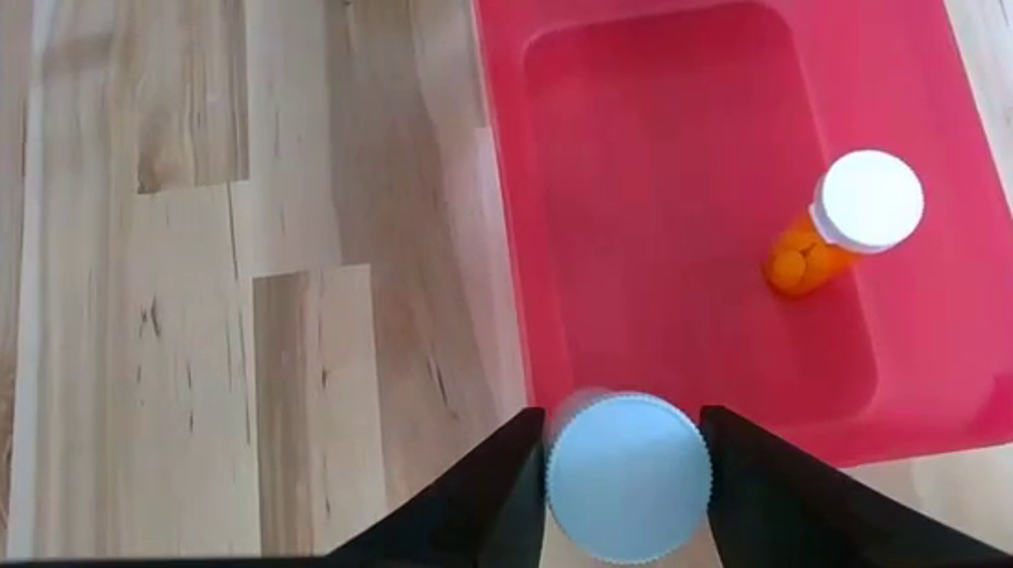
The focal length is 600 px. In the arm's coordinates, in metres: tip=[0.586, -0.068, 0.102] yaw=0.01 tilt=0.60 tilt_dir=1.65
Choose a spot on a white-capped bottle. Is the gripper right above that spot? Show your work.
White-capped bottle: pixel (630, 474)
Where the gripper would land: (632, 431)
Offset right in the image ≈ -0.001 m
Offset up in the image ≈ -0.008 m
Image right, in the arm's axes = (cos(yaw), sin(yaw)) = (cos(0.01), sin(0.01)) = (1.000, 0.010)
Image up, in the arm's axes = (-sin(yaw), cos(yaw)) = (-0.010, 1.000)
Move = offset right × image right + offset up × image up = -0.001 × (1.000, 0.010) + (-0.008) × (-0.010, 1.000) = (-0.001, -0.008) m
Target = tip + move = (0.586, -0.068) + (-0.001, -0.008) = (0.585, -0.076) m
Length of the move = √((-0.001)² + (-0.008)²) = 0.008 m
Lined up (within 0.02 m)? 0.008 < 0.02, so yes
